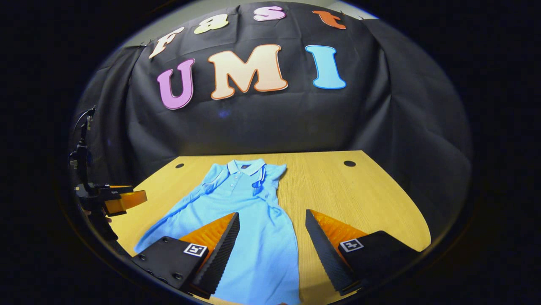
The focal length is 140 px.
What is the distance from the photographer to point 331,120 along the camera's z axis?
0.593 metres

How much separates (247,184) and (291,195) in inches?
6.30

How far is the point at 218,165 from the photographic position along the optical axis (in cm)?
55.7

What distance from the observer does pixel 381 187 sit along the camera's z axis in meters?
0.337

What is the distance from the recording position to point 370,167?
0.460 metres

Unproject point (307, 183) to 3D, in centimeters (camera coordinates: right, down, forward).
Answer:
(12.2, 10.3, 43.2)

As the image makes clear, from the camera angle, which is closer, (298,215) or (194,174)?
(298,215)

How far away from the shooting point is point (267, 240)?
0.244 m

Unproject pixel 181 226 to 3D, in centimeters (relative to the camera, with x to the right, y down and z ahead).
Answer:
(-24.9, 22.2, 26.1)

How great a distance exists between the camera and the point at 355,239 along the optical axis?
0.213ft

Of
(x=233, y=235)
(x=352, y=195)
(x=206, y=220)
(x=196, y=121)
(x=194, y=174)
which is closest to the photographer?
(x=233, y=235)

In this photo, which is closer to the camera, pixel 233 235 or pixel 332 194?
pixel 233 235

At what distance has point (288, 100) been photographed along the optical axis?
55.9 cm

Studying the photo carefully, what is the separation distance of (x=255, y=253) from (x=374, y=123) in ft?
2.827

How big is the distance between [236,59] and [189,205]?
708 mm

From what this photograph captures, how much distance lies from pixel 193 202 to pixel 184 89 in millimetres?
583

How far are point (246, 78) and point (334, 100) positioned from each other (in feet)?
1.396

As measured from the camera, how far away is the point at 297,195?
1.249 ft

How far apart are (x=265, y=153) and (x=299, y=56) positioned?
0.588 metres

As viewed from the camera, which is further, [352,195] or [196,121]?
[196,121]

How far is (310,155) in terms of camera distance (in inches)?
24.65

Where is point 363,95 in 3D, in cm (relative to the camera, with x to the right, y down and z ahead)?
(49.1, -35.9, 52.1)

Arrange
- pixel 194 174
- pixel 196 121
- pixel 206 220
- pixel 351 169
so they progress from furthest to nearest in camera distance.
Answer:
pixel 196 121 → pixel 194 174 → pixel 351 169 → pixel 206 220
